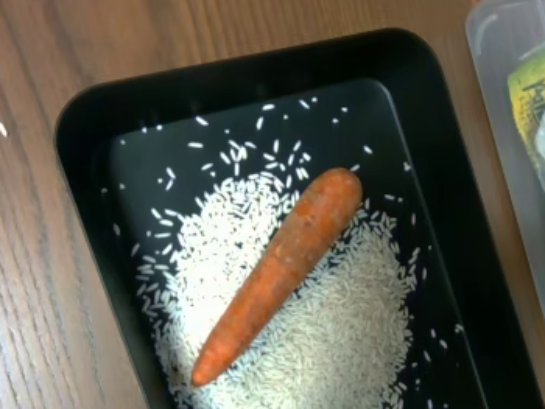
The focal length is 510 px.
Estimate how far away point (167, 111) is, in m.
0.247
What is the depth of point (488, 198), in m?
0.317
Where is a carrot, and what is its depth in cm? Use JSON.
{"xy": [319, 216], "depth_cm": 24.9}
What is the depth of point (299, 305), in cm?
26.9
